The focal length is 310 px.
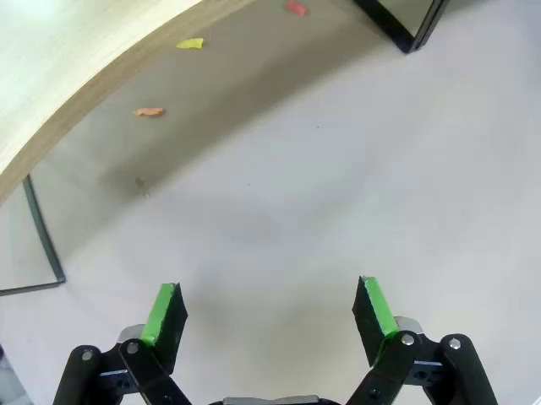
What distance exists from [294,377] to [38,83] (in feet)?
0.87

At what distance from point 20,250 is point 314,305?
325 millimetres

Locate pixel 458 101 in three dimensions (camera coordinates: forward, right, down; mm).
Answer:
(230, 170, -95)

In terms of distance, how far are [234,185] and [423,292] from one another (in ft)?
0.58

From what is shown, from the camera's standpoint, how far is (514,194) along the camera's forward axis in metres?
0.22

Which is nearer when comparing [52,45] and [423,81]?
[52,45]

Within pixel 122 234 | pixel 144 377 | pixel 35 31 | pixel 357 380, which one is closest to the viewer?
pixel 144 377

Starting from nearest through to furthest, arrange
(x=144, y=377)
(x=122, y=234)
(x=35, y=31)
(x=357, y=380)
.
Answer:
(x=144, y=377)
(x=35, y=31)
(x=357, y=380)
(x=122, y=234)

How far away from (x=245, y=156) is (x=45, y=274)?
0.815 ft

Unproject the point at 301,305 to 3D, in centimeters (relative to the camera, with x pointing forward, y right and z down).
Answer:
(23.3, 2.4, 7.8)

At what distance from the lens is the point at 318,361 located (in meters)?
0.23

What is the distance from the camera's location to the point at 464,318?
0.22m

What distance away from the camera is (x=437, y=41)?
23.5cm

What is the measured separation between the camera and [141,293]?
24.7cm

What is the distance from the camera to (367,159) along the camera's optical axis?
0.24 meters

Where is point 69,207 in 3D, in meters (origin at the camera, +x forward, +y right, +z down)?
(0.262, -0.200, 0.001)

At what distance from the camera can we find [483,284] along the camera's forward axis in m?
0.22

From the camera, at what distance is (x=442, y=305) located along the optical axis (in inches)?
8.67

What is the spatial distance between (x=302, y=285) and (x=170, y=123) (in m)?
0.18

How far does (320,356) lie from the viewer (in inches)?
8.98

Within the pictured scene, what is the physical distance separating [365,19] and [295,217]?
199 mm

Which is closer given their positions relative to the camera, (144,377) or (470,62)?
(144,377)

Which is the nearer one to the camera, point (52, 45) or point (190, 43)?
point (52, 45)
